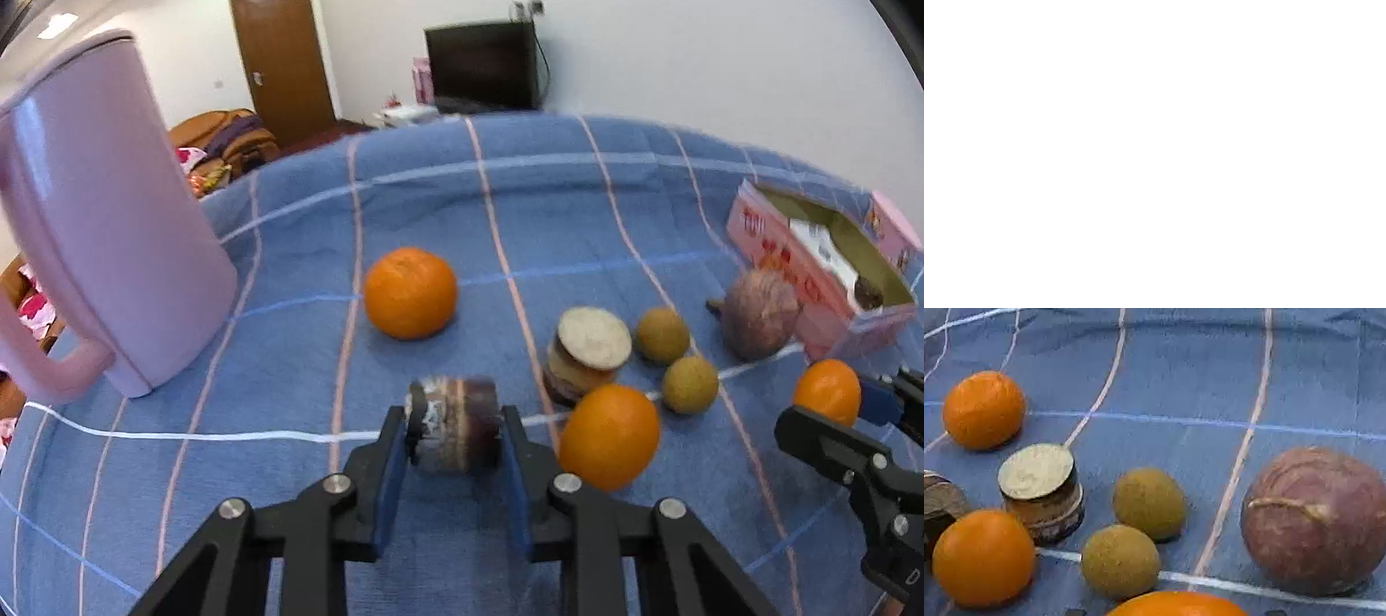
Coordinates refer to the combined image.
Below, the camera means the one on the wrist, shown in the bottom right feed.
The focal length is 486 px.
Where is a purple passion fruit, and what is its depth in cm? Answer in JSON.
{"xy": [1317, 532], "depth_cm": 13.1}
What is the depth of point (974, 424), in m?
0.24
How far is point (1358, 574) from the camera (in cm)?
14.0
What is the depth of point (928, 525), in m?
0.18
